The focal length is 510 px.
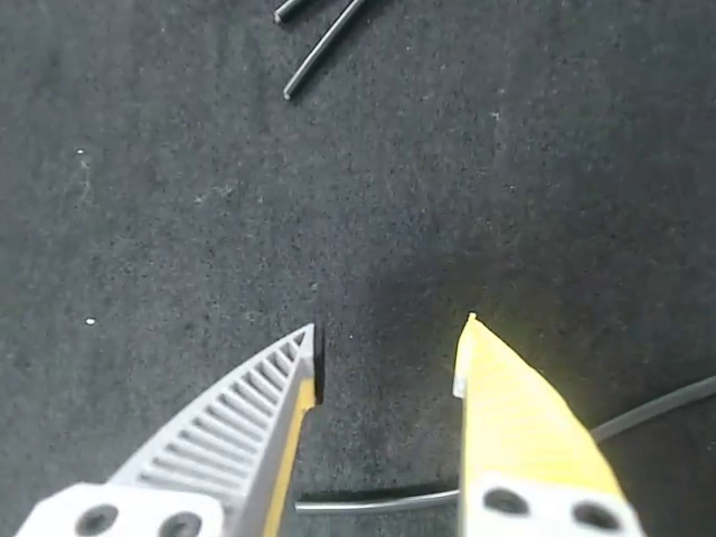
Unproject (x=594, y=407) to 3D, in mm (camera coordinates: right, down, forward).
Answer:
(71, 41, 145)

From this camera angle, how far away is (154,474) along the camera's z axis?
81 millimetres

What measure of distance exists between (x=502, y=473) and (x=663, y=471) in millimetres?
96

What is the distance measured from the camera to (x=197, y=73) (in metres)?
0.149

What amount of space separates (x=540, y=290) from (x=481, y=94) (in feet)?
0.189

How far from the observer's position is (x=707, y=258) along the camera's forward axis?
14.1 cm

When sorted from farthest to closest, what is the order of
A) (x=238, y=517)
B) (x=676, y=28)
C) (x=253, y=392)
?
(x=676, y=28) → (x=253, y=392) → (x=238, y=517)

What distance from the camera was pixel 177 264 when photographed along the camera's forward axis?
15.2cm

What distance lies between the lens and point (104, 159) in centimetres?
15.2

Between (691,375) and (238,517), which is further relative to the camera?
(691,375)

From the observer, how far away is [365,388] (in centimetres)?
14.9

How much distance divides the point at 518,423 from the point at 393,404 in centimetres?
6.0

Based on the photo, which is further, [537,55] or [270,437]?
[537,55]

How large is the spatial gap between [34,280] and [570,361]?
0.161m

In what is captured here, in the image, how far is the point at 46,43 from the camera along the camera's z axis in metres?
0.152

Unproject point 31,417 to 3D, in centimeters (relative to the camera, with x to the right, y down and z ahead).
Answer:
(-9.7, 4.8, 15.8)

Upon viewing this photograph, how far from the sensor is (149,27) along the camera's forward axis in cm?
14.9
